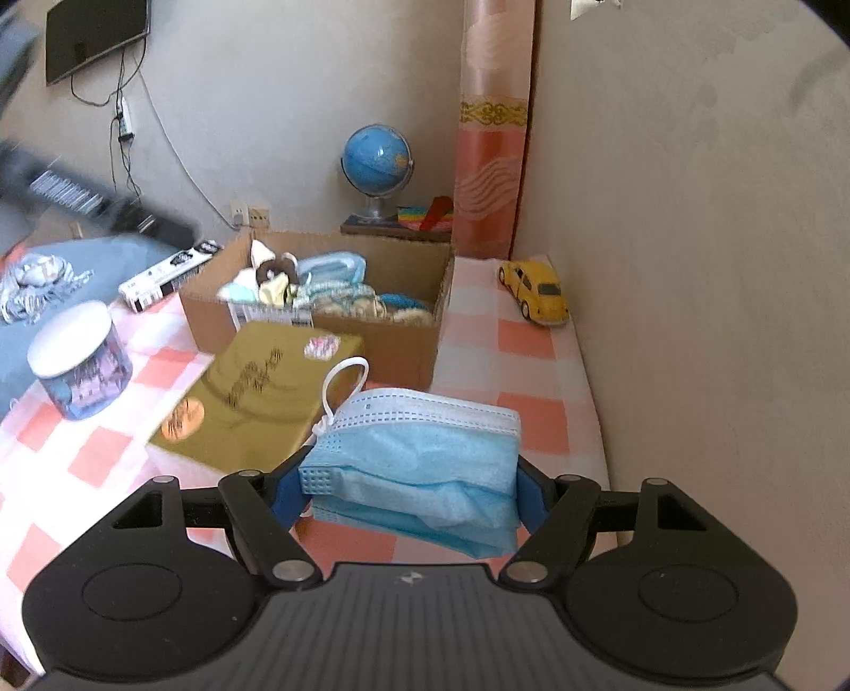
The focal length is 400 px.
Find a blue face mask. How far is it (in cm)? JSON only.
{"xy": [399, 461], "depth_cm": 12.0}
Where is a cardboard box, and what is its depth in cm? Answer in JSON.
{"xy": [417, 269], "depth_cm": 38.6}
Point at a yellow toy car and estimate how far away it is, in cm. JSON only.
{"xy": [532, 281], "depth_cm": 39.2}
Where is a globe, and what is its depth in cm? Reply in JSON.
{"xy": [376, 154], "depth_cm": 97.7}
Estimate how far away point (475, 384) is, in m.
0.321
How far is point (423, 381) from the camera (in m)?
0.307
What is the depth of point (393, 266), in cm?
38.9
